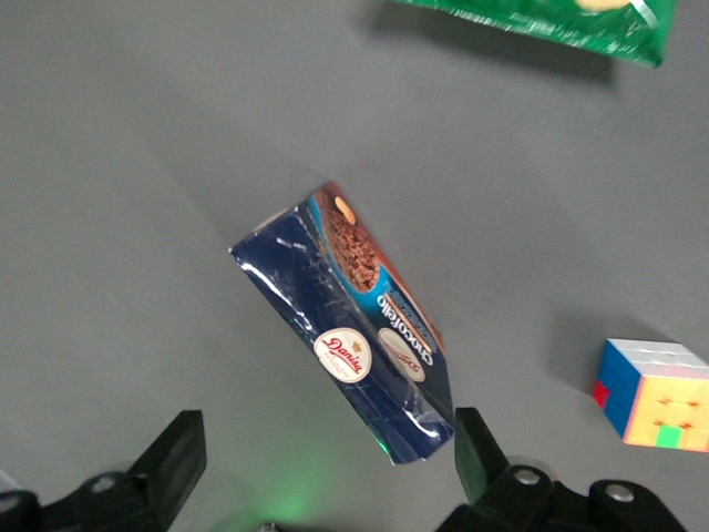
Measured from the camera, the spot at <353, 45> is 28 centimetres away.
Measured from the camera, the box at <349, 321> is 19 centimetres away.
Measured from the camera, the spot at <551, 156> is 29 centimetres away.
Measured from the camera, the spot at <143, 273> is 36 centimetres away.
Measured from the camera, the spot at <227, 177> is 32 centimetres away.
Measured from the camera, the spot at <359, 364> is 19 centimetres away.
